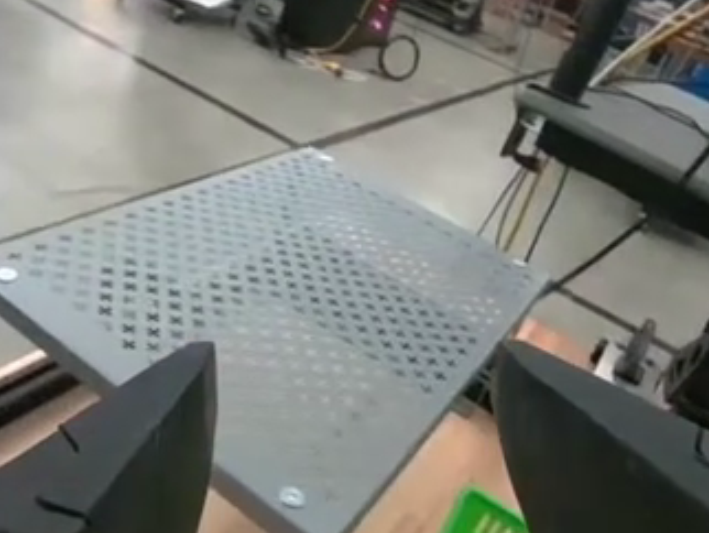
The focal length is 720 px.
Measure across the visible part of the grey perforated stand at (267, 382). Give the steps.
Real size ≈ 21.3 cm
Opposite edges: (6, 244), (409, 458)
Apparent size = √((409 - 6)² + (458 - 244)²) = 456 px
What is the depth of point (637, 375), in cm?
62.8
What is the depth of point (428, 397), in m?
0.34
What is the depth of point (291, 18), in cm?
407.5
